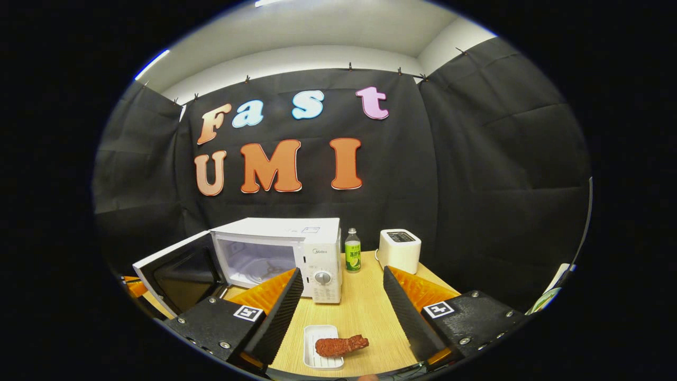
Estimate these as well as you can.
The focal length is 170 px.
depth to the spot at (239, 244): 580mm
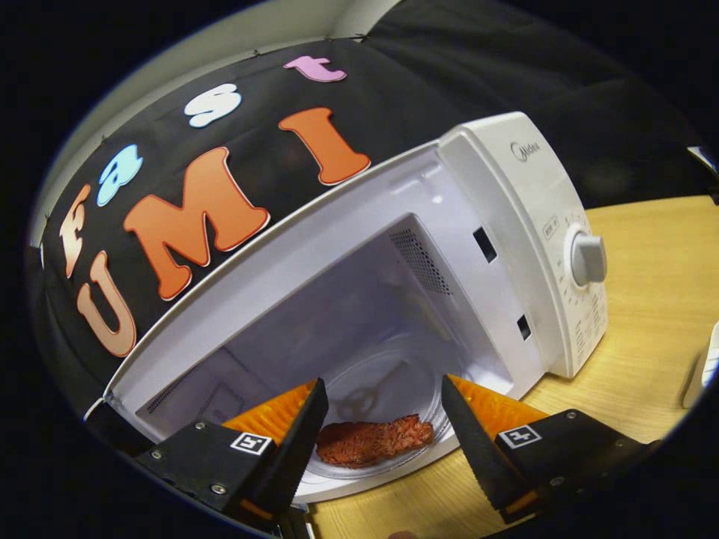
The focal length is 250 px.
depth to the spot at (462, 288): 122mm
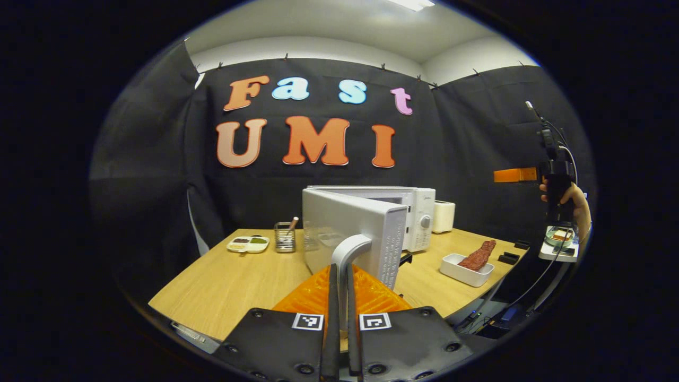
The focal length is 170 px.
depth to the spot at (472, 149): 932mm
